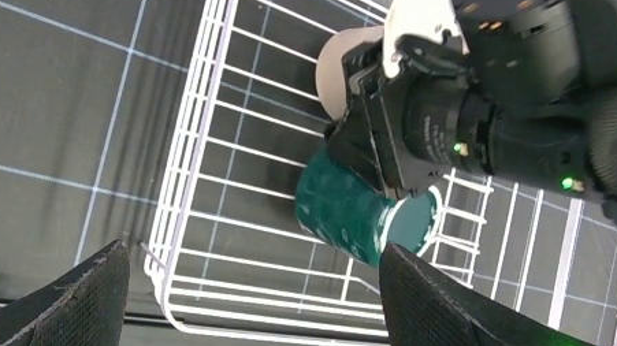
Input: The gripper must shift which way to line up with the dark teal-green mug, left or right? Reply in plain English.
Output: Right, as far as I can tell.
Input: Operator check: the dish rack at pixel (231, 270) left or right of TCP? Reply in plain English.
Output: That's left.
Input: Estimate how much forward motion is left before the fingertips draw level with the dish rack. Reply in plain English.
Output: Roughly 0.160 m.
